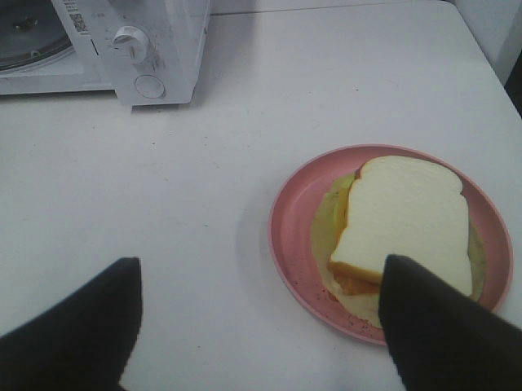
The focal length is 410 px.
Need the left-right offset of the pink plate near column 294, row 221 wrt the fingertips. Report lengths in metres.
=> Right by 0.039 metres.
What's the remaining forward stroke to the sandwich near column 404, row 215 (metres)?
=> 0.214 metres.
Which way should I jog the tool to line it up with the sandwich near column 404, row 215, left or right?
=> Right.
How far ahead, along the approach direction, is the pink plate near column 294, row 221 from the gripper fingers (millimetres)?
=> 266 millimetres.
